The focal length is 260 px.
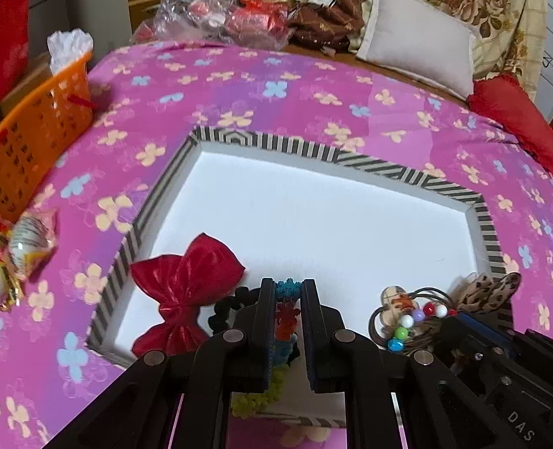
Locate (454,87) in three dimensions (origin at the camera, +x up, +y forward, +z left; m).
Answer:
(0.422, 0.560, -0.536)

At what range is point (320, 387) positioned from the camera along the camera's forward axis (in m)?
0.065

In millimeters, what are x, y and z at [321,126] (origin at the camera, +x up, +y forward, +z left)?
(130, 319, -58)

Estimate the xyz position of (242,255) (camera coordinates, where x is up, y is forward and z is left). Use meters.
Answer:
(-0.025, 0.204, 0.028)

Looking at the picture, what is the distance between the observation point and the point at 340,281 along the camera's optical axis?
19.7 cm

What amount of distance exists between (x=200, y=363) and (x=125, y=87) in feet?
1.576

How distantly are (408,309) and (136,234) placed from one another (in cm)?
22.0

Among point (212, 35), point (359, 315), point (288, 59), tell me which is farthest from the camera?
point (212, 35)

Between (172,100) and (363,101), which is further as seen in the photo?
(363,101)

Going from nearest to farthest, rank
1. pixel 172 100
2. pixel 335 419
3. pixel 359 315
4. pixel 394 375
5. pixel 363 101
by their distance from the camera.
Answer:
1. pixel 394 375
2. pixel 335 419
3. pixel 359 315
4. pixel 172 100
5. pixel 363 101

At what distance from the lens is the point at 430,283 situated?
19.9 cm

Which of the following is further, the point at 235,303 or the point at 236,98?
the point at 236,98

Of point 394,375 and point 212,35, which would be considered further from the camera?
point 212,35

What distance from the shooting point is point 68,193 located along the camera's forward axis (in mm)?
229

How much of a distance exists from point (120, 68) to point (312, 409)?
620 millimetres

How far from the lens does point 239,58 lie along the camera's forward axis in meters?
0.453

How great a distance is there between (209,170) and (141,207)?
9.1 cm

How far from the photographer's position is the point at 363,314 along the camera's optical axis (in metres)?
0.183

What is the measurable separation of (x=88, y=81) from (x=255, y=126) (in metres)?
0.391

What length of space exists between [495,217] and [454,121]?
0.225 m

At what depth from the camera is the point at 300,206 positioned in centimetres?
23.5

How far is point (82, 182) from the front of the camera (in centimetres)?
24.2

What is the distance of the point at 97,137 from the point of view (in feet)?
0.948
